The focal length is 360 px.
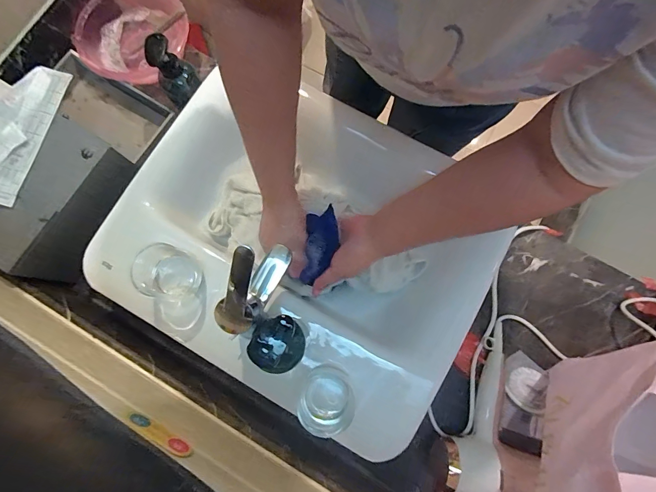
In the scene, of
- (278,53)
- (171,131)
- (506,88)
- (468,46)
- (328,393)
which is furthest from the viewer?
(171,131)

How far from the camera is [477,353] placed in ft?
1.929

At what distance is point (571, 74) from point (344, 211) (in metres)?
0.409

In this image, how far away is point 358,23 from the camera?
0.262 metres

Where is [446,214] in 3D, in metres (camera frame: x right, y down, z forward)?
(0.139, -0.037, 0.423)

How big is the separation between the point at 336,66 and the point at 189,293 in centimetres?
58.2

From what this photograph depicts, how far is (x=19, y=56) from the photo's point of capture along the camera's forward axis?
0.632m

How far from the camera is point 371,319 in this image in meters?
0.575

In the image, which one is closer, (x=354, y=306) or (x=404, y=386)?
(x=404, y=386)

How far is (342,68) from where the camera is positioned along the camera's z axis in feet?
2.618

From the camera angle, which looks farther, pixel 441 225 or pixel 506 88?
pixel 441 225

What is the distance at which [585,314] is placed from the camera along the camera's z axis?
0.611m

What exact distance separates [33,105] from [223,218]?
33.0 centimetres

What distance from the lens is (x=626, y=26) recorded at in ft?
0.652

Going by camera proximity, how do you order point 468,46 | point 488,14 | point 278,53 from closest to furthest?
point 488,14 < point 468,46 < point 278,53

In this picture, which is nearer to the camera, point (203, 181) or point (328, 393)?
point (328, 393)

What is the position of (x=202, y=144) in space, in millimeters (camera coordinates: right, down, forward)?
(-213, -172, 611)

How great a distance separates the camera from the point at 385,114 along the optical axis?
0.948 meters

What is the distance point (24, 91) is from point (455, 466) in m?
0.848

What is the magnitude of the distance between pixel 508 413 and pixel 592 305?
0.232 metres

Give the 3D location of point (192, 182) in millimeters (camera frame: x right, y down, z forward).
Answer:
(-229, -108, 607)

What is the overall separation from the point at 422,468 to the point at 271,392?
0.287 metres

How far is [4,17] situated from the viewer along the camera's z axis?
612 millimetres
